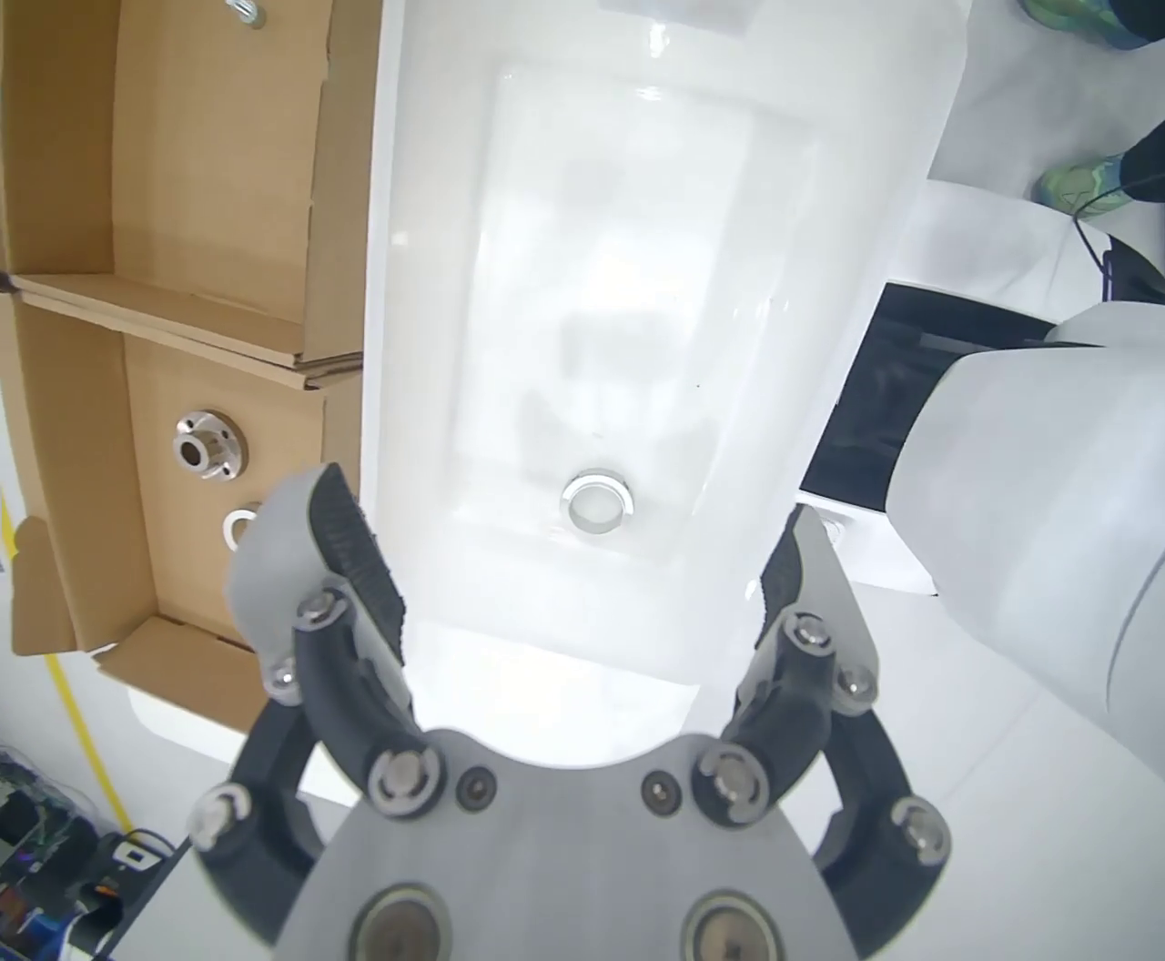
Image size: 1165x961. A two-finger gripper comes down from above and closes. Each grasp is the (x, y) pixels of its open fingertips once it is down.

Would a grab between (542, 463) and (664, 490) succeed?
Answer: No

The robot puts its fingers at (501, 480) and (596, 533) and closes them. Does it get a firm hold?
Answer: No

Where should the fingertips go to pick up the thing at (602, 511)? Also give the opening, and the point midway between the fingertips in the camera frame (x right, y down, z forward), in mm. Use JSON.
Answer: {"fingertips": [[546, 491], [650, 508]], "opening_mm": 71, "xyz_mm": [21, 9, 297]}

